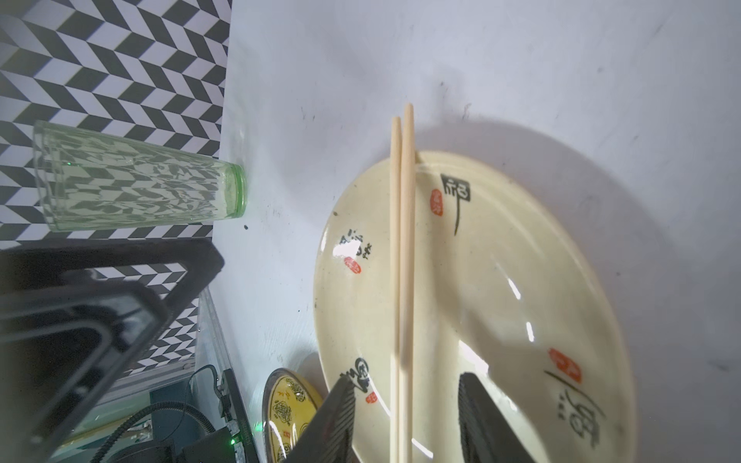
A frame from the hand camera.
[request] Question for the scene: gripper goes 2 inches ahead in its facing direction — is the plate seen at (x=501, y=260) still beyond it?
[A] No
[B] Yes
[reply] [A] No
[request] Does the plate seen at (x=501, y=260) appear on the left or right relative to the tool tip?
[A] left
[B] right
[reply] [B] right
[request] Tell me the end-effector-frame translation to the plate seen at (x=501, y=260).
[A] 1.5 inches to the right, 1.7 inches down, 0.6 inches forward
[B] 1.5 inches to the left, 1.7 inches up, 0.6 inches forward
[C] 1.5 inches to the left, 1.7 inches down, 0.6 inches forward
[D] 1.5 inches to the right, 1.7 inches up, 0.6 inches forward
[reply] [D] 1.5 inches to the right, 1.7 inches up, 0.6 inches forward
